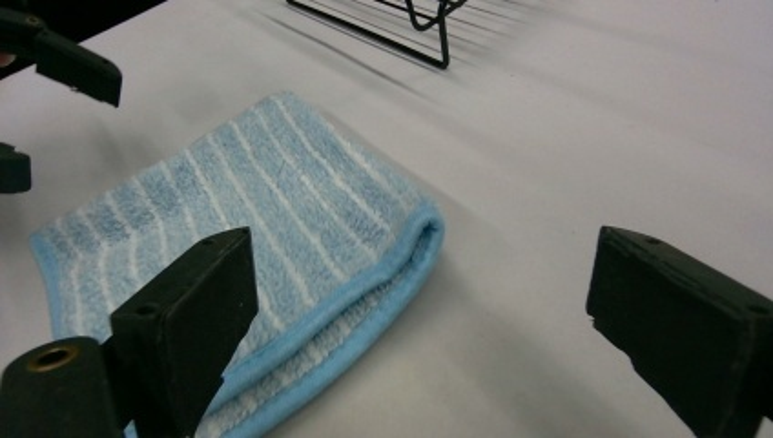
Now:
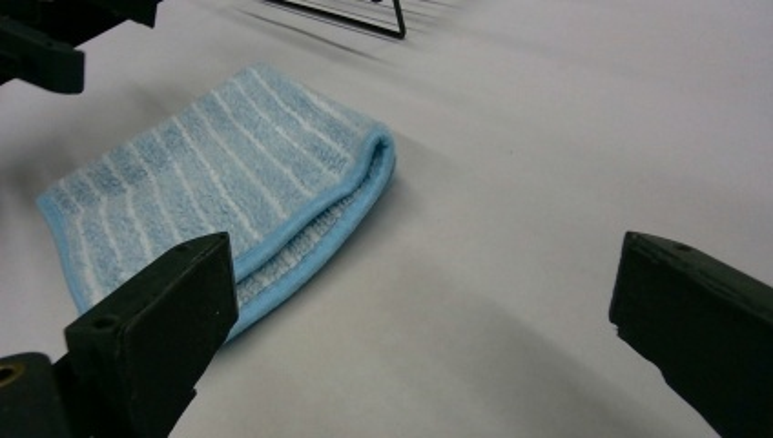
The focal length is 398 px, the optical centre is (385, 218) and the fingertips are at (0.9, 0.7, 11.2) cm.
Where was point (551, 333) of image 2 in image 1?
out of view
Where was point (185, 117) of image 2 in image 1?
[198, 152]
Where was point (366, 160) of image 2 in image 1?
[411, 244]
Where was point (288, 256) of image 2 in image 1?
[313, 350]
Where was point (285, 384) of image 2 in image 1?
out of view
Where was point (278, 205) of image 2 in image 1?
[303, 285]
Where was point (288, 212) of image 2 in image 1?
[316, 297]
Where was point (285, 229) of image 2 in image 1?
[311, 320]
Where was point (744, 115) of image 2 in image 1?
out of view
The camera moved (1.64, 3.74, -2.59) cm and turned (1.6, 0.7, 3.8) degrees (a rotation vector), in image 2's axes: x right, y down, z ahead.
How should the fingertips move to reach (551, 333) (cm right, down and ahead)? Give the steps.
In image 1: out of view, so can't triangulate
Estimated depth ≈ 13.6 cm
Right of the camera = (x − centre x) × depth / focal length = (551 − 385) × 13.6 / 398 = 5.7 cm
Down from the camera = (y − centre y) × depth / focal length = (333 − 218) × 13.6 / 398 = 3.9 cm
From the fingertips = (right, down, depth) − fingertips = (5.7, 3.9, 13.6) − (0.9, 0.7, 11.2) = (4.8, 3.2, 2.4) cm
Between the fingers? no
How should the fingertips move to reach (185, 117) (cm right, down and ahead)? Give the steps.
In image 1: (198, 152)
Lens distortion: small
Without the rotation = (198, 152) rotated by (-1.6, -0.7, -3.8) degrees = (189, 176)
Disparity in y = 176 − 117 = 59 px
Pixels from centre = 176 − 218 = -42 px
Depth = (focal length × move down − pixels from centre × move ahead) / disparity = (398 × 3.74 − (-42) × (-2.59)) / 59 = (1488.52 − 108.78) / 59 = 1379.74 / 59 = 23.4 cm
Right of the camera ≈ -11.9 cm
Down from the camera ≈ -6.0 cm
From the fingertips = (right, down, depth) − fingertips = (-11.9, -6.0, 23.4) − (0.9, 0.7, 11.2) = (-12.8, -6.7, 12.2) cm
Between the fingers? no
